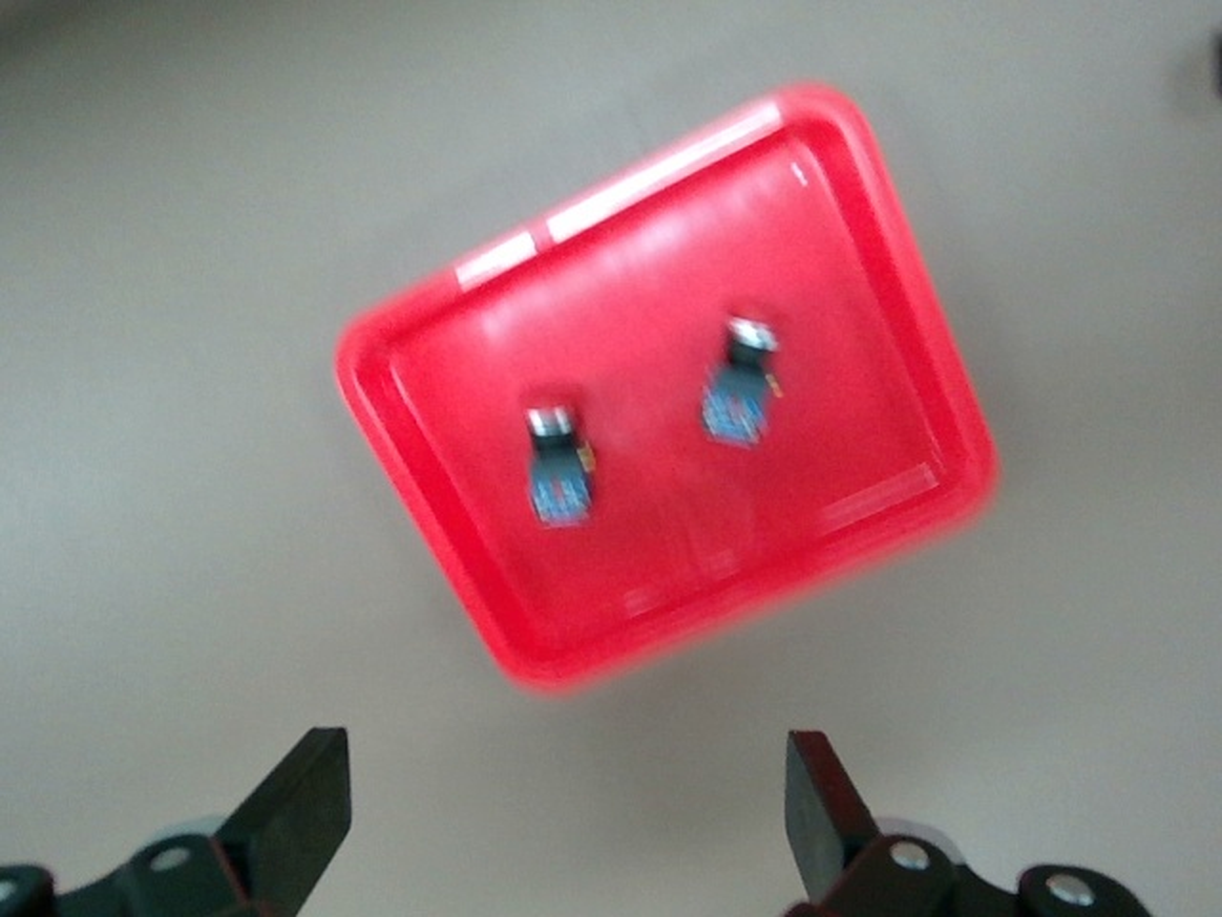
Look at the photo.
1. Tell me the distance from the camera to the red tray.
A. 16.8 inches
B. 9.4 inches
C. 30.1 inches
A
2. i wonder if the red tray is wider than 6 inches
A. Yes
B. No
A
